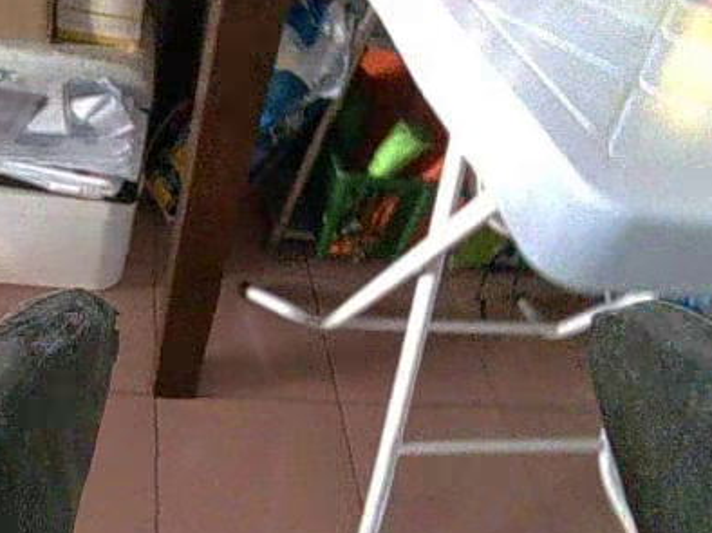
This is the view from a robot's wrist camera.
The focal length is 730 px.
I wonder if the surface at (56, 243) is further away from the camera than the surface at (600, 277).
Yep.
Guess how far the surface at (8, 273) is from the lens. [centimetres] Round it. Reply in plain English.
109 centimetres from the camera.
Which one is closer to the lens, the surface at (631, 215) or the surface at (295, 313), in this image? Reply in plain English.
The nearer one is the surface at (631, 215).
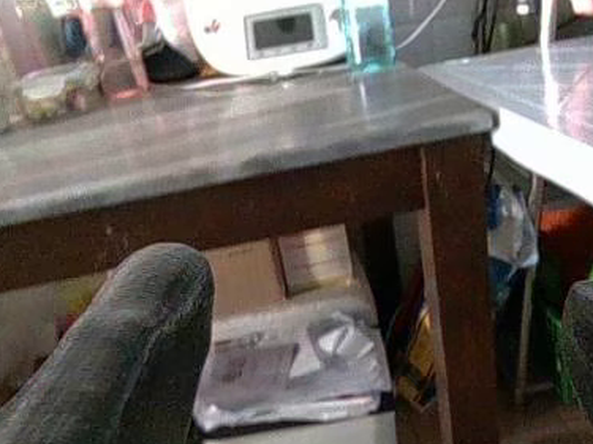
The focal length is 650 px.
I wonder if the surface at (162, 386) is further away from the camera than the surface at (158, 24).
Nope.
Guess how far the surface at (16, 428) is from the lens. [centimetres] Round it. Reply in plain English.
6 centimetres from the camera.
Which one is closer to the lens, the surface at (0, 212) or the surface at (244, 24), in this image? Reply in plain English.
The nearer one is the surface at (0, 212).
